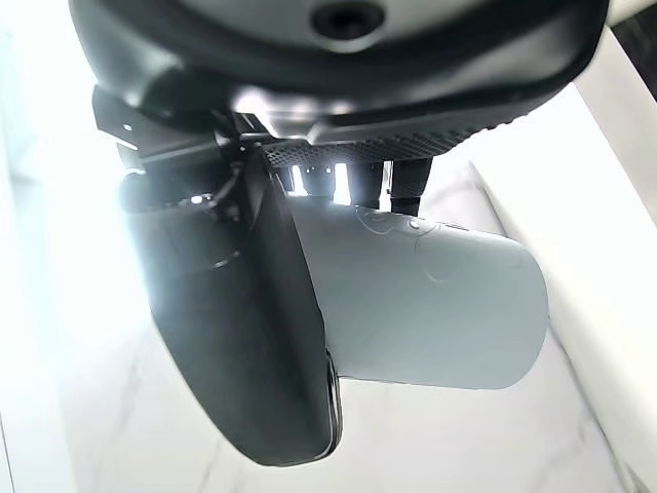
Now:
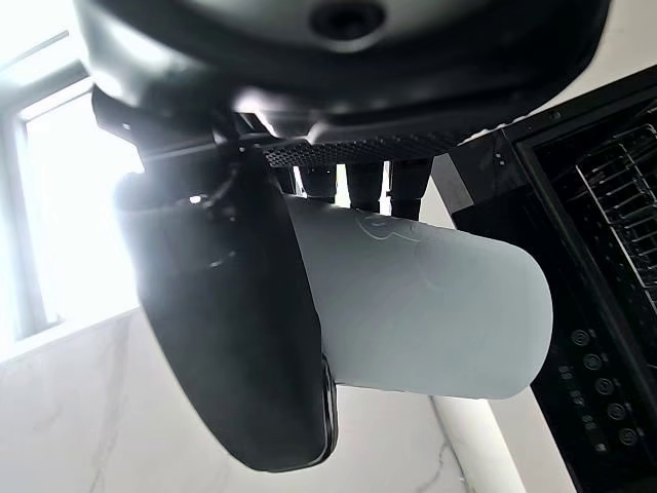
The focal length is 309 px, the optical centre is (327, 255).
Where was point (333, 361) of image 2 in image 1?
moved
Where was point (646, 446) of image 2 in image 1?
out of view
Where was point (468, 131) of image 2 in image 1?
on the gripper
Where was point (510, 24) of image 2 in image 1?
on the gripper
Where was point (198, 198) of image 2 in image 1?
moved
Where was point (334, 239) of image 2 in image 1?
moved
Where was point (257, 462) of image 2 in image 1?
on the gripper
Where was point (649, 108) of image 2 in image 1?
out of view
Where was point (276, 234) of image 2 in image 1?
on the gripper
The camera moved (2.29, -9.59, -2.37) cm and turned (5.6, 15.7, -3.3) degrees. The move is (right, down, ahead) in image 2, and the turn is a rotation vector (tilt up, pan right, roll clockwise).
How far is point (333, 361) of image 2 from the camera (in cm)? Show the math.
Same point in image 1: it moved, so can't triangulate
Depth ≈ 8.7 cm
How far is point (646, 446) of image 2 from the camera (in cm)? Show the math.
Same point in image 1: out of view, so can't triangulate
Depth ≈ 28.1 cm
